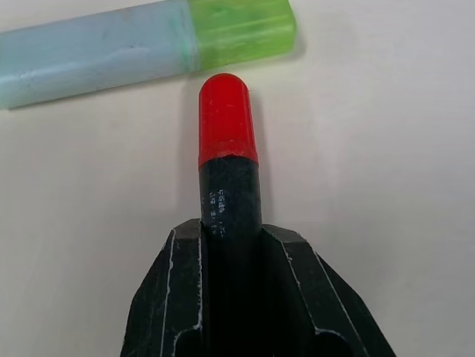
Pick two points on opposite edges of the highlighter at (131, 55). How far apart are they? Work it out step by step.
Actual size ≈ 2.6 cm
Edge pixels: (122, 9), (137, 83)
Size in the image = √((137 - 122)² + (83 - 9)²) = 76 px
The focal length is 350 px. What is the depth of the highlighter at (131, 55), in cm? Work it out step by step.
Distance = focal length · actual size / size in the image = 350 · 2.6 / 76 = 12.0 cm
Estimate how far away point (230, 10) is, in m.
0.12
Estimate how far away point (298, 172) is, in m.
0.12
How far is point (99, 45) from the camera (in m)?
0.12
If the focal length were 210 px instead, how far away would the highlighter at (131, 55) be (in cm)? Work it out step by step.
Distance = focal length · actual size / size in the image = 210 · 2.6 / 76 = 7.2 cm
